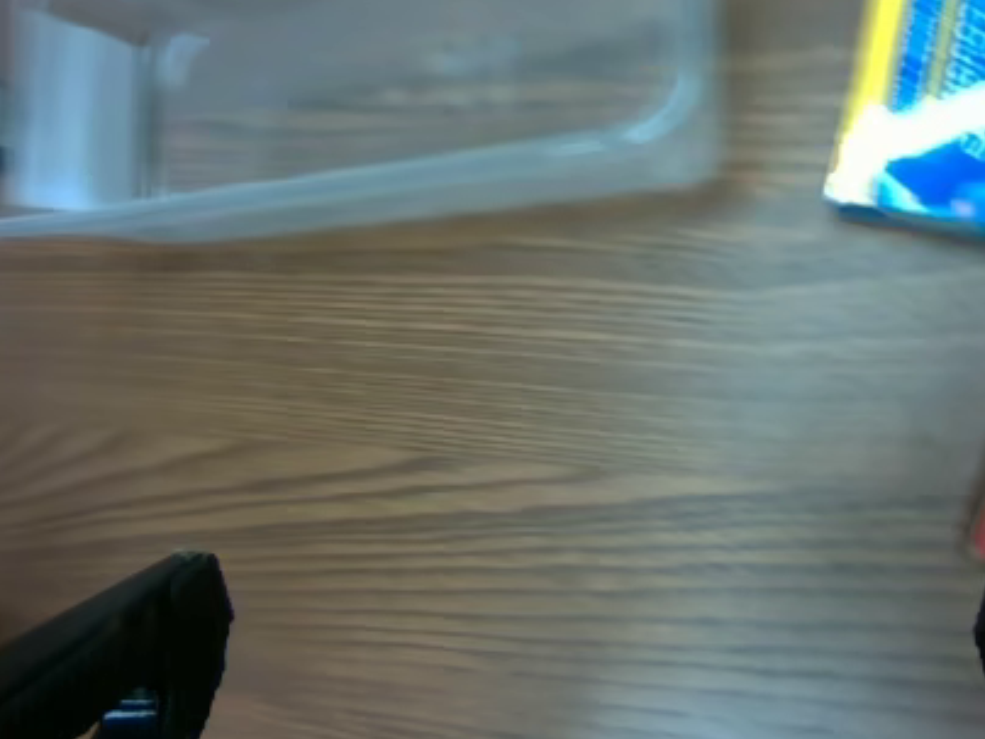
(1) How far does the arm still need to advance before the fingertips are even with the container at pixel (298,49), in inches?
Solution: Around 12.9in
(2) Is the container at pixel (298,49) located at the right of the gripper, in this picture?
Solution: No
